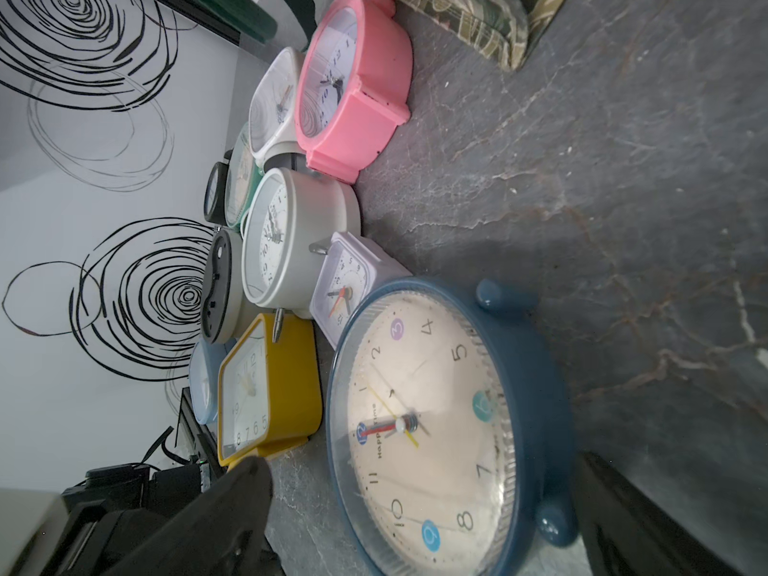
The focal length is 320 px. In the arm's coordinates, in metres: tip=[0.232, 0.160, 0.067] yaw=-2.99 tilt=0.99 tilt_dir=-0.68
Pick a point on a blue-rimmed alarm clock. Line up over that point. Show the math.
Blue-rimmed alarm clock: pixel (437, 429)
Going straight down, the gripper lands at: (484, 450)
Gap right in the image ≈ -0.024 m
Gap up in the image ≈ 0.004 m
Image right, in the arm's axes = (cos(yaw), sin(yaw)) = (cos(-2.99), sin(-2.99)) = (-0.989, -0.151)
Image up, in the arm's axes = (-sin(yaw), cos(yaw)) = (0.151, -0.989)
Move = gap right · image right + gap up · image up = -0.024 · (-0.989, -0.151) + 0.004 · (0.151, -0.989) = (0.024, 0.000) m
Goal = tip + move = (0.232, 0.160) + (0.024, 0.000) = (0.256, 0.160) m
Distance to move = √(0.024² + 0.000²) = 0.024 m
Lined up already (within 0.02 m)? 0.024 ≥ 0.02, so no
